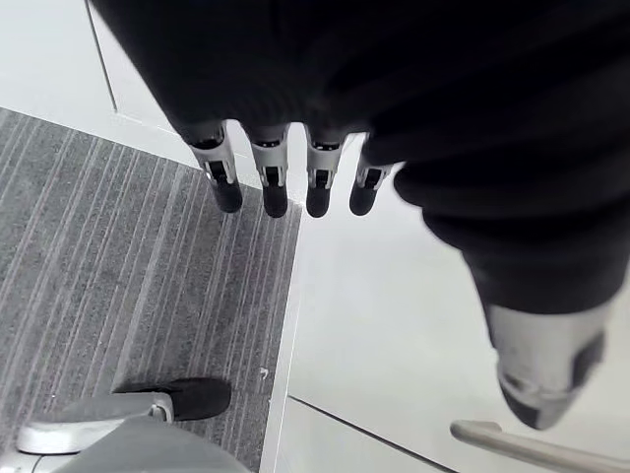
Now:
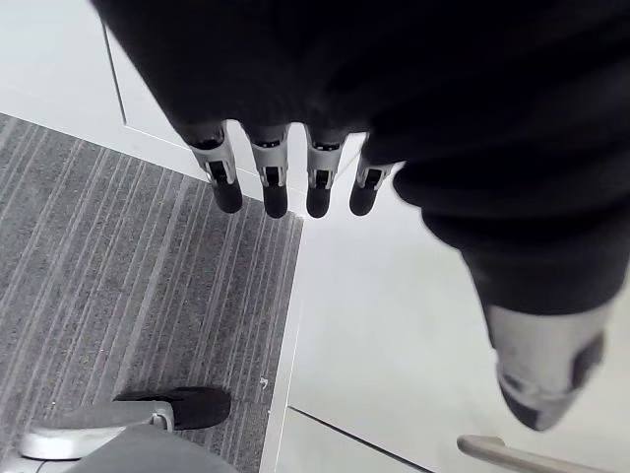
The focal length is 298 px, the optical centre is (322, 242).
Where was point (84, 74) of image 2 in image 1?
[69, 60]
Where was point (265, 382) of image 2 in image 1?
[265, 372]
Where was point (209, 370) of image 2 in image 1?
[208, 360]
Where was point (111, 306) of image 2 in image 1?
[108, 299]
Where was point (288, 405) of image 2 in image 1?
[289, 394]
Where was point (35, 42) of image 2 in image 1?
[19, 29]
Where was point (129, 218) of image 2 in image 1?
[124, 209]
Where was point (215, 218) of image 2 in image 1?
[211, 207]
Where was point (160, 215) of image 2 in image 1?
[156, 205]
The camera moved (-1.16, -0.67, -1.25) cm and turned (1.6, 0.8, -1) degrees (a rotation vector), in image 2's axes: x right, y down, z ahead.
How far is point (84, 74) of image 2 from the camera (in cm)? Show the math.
Same point in image 1: (69, 60)
Lens distortion: small
Without the rotation = (69, 60) rotated by (-1.6, -0.8, 1) degrees = (69, 65)
Shift in x = 69 - 84 = -15 px
Pixels from centre = 69 - 322 = -253 px
Depth = (focal length × move right - pixels from centre × move ahead) / shift = (298 × (-1.16) - (-253) × (-1.25)) / (-15) = (-345.68 - 316.25) / (-15) = -661.93 / (-15) = 44.1 cm
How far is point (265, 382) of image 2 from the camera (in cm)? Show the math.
Same point in image 1: (265, 372)
Lens distortion: small
Without the rotation = (265, 372) rotated by (-1.6, -0.8, 1) degrees = (258, 381)
Shift in x = 258 - 265 = -7 px, too small to triangulate
Depth ≈ 61.6 cm
